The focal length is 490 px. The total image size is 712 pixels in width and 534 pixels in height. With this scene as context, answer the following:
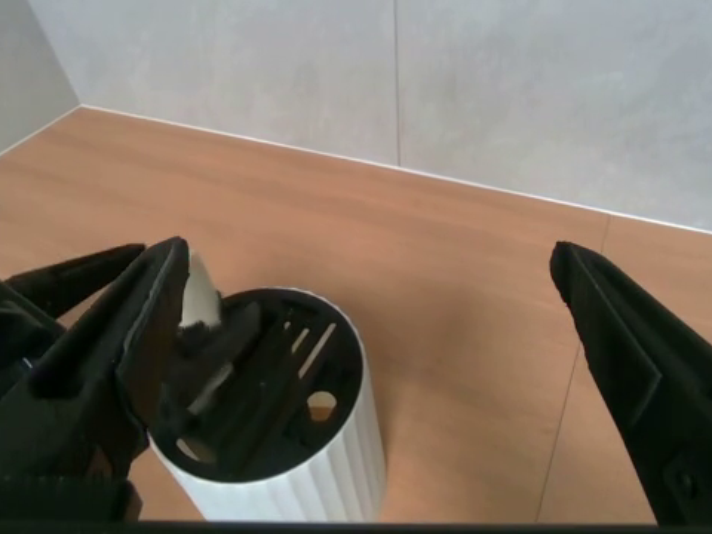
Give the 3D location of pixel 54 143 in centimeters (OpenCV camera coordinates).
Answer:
(-66.7, -27.5, 103.7)

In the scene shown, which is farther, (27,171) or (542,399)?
(27,171)

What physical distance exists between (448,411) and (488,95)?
0.441 meters

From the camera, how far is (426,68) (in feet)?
2.306

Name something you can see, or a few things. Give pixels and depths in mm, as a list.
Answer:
- holder (310, 445): 274 mm

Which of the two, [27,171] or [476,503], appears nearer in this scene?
[476,503]

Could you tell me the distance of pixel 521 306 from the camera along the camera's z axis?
60.8 cm

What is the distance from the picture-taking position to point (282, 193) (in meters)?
0.826

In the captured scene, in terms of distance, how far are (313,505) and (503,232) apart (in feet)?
1.672

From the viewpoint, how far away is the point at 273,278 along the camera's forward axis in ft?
2.248

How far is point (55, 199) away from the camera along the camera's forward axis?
0.888m

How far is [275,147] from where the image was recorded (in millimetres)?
909

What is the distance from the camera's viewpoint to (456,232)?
71.5cm

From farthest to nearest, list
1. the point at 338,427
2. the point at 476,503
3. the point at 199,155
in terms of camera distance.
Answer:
the point at 199,155
the point at 476,503
the point at 338,427

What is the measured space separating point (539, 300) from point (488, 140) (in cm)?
26.6

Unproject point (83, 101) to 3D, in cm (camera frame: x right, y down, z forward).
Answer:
(-64.3, -39.2, 111.0)

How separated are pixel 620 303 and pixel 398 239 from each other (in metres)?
0.626

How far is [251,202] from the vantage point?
823mm
